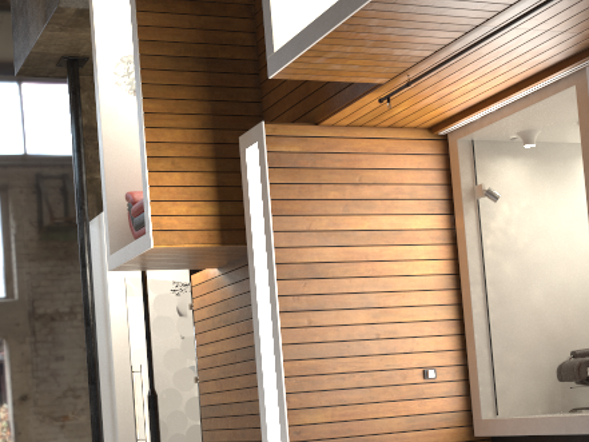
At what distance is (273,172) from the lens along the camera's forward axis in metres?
9.90

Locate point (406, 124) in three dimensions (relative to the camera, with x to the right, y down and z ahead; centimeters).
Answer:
(98, -83, 1037)

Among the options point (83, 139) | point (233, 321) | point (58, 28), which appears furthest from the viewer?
point (83, 139)

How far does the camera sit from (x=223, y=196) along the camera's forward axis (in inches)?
432

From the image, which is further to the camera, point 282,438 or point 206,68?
point 206,68

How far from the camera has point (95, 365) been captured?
14.0 meters

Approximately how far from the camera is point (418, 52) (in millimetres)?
8282

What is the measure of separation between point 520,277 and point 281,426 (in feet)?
8.41

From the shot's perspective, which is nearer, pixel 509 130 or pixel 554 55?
pixel 554 55

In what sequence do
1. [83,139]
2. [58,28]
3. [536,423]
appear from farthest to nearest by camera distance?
[83,139]
[58,28]
[536,423]

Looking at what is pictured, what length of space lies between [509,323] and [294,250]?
206cm

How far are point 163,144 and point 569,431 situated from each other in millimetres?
4445

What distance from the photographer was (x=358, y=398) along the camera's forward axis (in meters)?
9.83

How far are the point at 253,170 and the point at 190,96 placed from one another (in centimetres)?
126

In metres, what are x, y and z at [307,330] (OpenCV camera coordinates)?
(0.11, 0.91, 9.76)

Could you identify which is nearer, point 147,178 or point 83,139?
point 147,178

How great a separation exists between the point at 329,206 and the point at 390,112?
36.6 inches

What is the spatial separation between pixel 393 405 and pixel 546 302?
1.74 m

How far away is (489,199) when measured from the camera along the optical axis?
10.5 m

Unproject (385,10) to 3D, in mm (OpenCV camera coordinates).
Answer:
(557, -1279, 7349)

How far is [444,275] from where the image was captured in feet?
34.0

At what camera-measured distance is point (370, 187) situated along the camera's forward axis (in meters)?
10.2

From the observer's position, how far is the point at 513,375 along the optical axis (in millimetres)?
10250
